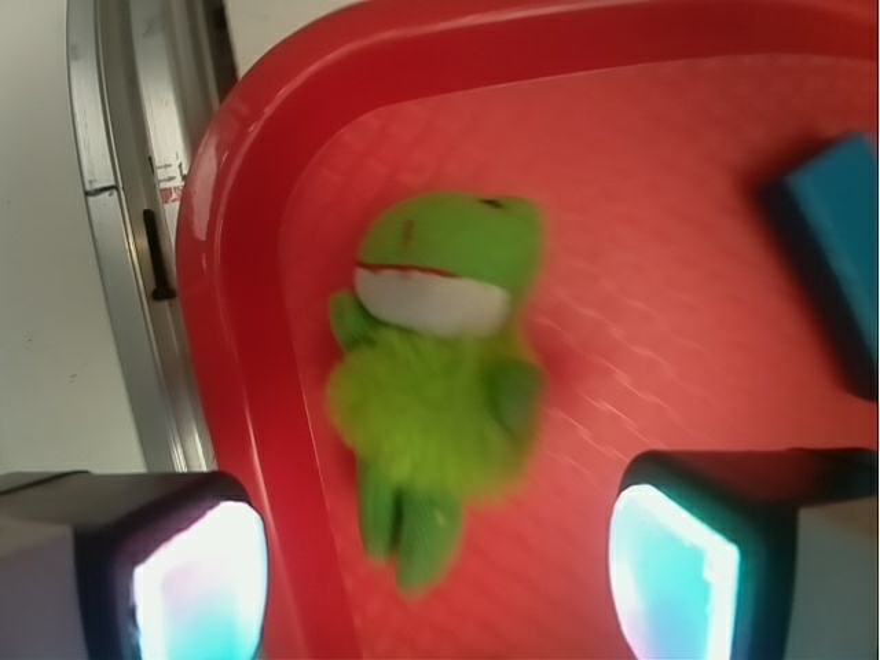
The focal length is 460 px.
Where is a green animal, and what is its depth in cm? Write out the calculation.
Location: (440, 385)
Opposite edges: (432, 582), (436, 193)
Apparent span = sqrt((436 - 432)^2 + (582 - 193)^2) = 389 px
Actual span ≈ 7.6 cm
Distance from the camera = focal length * actual span / apparent span = 460 * 7.6 / 389 = 9.0 cm
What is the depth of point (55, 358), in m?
0.135
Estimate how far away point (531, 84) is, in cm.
10.9
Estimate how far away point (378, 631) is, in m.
0.123
